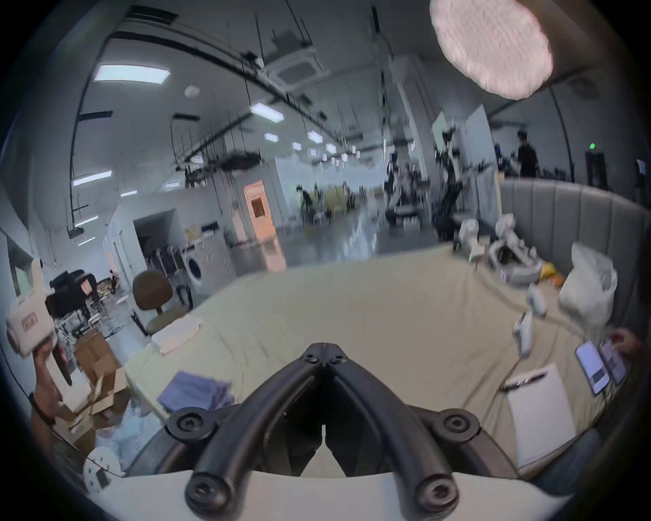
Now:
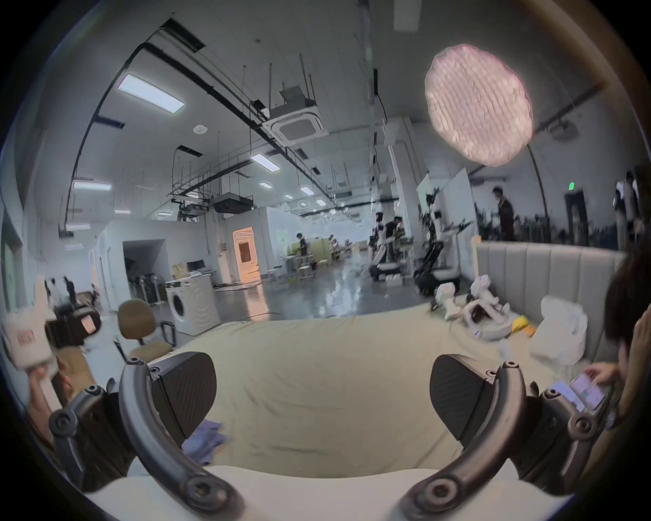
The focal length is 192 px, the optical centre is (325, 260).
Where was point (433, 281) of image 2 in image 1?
[452, 224]
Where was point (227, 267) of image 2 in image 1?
[241, 225]
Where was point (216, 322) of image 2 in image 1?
[233, 279]
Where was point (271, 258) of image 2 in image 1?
[285, 211]
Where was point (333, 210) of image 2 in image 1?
[344, 155]
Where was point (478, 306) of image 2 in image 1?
[505, 247]
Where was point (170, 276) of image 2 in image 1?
[185, 243]
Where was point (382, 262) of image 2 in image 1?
[399, 205]
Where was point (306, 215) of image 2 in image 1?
[317, 164]
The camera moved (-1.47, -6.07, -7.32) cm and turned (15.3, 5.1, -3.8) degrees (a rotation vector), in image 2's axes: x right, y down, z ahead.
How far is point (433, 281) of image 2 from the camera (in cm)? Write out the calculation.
Same point in image 1: (452, 224)
Lens distortion: too large to triangulate
Depth by eye ~ 242.3 cm
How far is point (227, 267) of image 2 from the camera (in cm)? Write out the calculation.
Same point in image 1: (241, 225)
Lens distortion: too large to triangulate
Depth by eye ~ 729.9 cm
